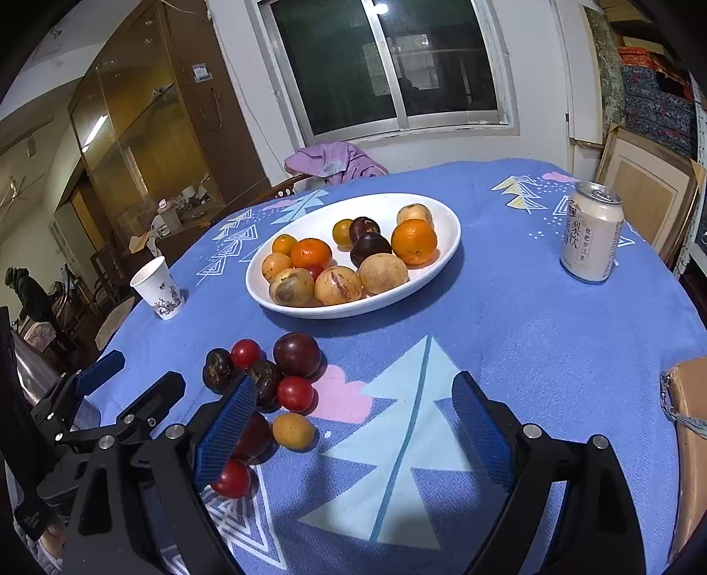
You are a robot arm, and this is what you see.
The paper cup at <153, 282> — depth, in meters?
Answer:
About 0.321 m.
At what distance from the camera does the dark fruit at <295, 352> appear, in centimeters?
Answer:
The dark fruit at <295, 352> sits about 20.2 cm away.
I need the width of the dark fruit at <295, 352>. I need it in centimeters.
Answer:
3.9 cm or so.
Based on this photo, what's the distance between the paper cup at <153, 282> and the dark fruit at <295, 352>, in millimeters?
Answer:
Roughly 288 mm in a straight line.
